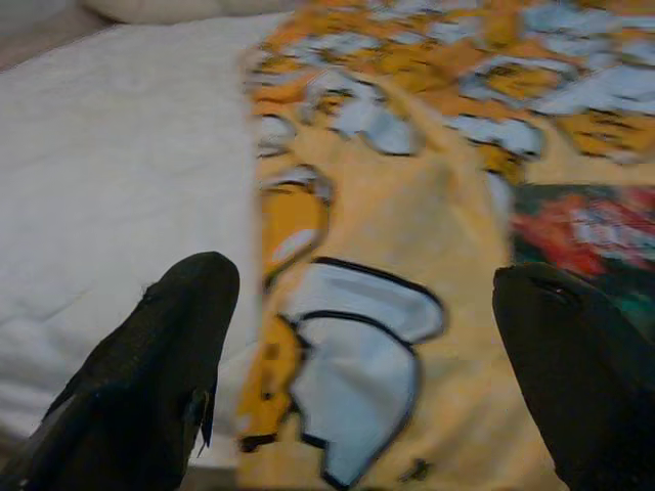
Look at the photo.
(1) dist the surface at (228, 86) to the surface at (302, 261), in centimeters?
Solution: 56.8 centimeters.
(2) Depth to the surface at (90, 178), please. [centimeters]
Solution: 57.6 centimeters.
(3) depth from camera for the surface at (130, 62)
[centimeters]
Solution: 99.6 centimeters.
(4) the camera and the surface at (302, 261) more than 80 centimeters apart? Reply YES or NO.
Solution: NO.
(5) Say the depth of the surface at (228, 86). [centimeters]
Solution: 78.6 centimeters.
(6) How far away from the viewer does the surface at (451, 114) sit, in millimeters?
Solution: 548 millimeters.
